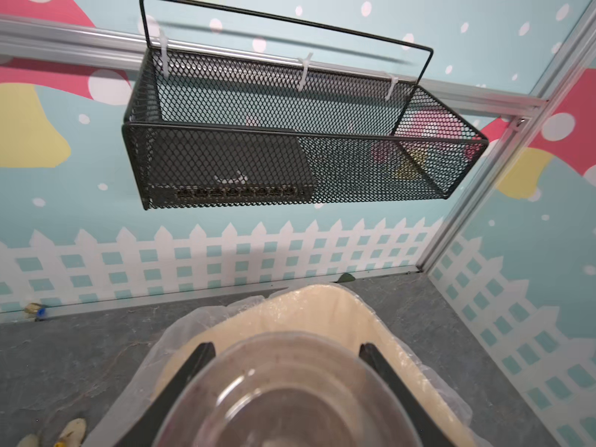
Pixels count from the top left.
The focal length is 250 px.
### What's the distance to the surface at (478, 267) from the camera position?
Roughly 0.644 meters from the viewpoint.

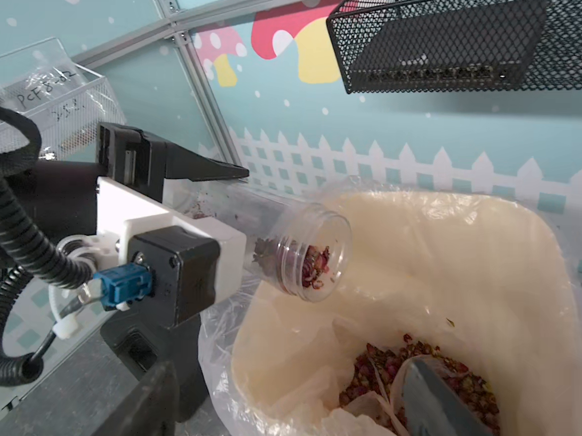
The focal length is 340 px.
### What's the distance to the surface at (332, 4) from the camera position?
Roughly 0.515 meters from the viewpoint.

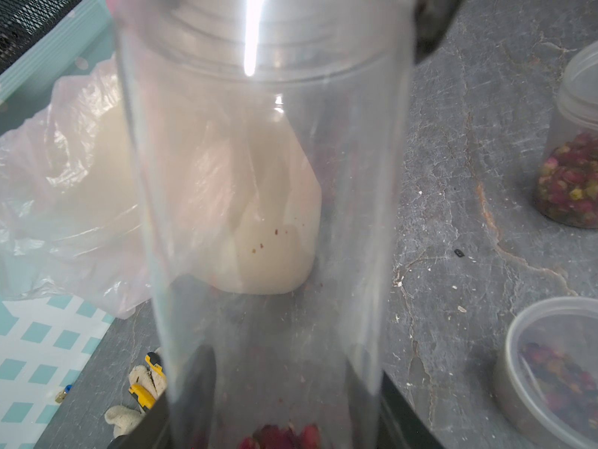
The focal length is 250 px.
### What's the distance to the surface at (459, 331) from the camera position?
Roughly 0.230 meters from the viewpoint.

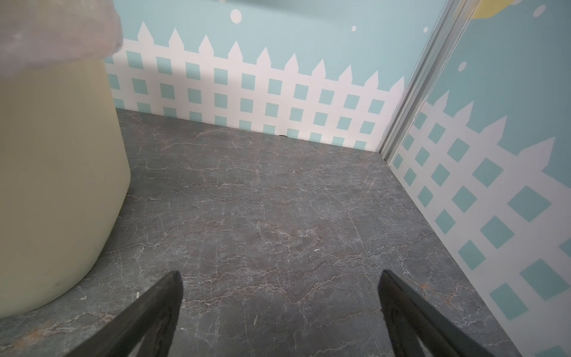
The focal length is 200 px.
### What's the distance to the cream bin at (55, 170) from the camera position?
Roughly 0.136 meters from the viewpoint.

